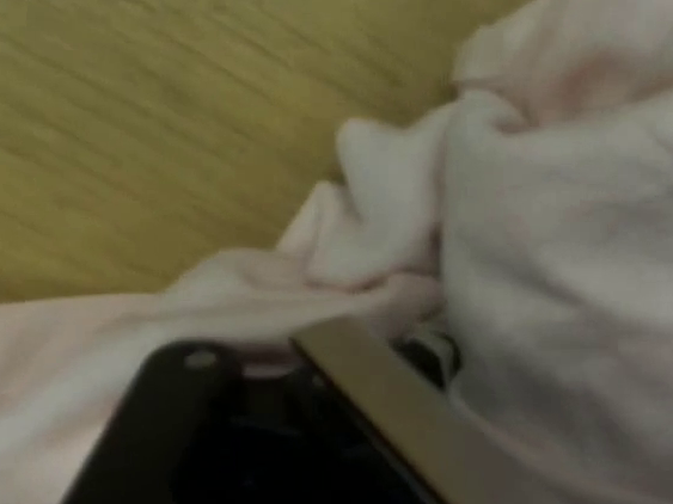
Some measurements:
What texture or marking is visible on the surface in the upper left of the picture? The surface shows a streaky, wood-like grain running diagonally.
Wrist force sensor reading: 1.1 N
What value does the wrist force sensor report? 1.1 N
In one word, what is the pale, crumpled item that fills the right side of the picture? Cloth
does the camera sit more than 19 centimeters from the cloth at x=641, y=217 no
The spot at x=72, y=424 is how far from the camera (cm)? 14.6
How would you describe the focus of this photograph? Blurry and soft
